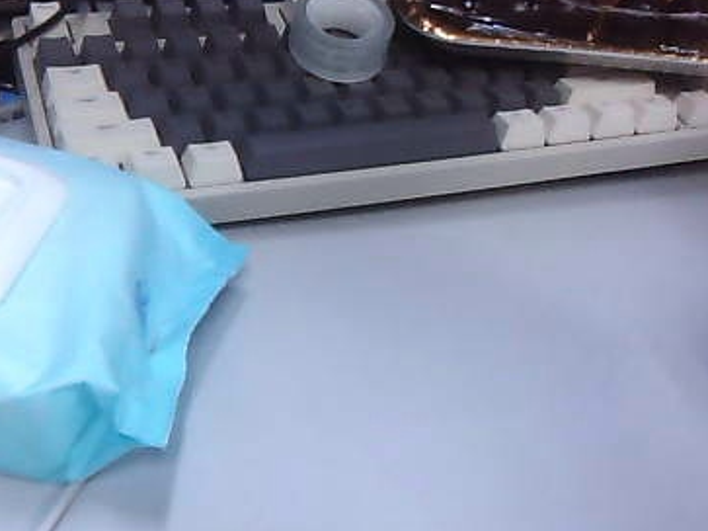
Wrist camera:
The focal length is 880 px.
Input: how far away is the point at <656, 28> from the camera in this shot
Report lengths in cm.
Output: 42.2 cm
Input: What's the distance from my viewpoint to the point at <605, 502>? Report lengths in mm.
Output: 281 mm
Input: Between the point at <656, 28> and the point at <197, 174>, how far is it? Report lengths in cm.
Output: 22.8 cm
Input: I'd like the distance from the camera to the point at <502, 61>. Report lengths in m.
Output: 0.404 m
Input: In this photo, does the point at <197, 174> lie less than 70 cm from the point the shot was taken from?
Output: yes
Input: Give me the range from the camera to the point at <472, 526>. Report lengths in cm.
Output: 26.5 cm
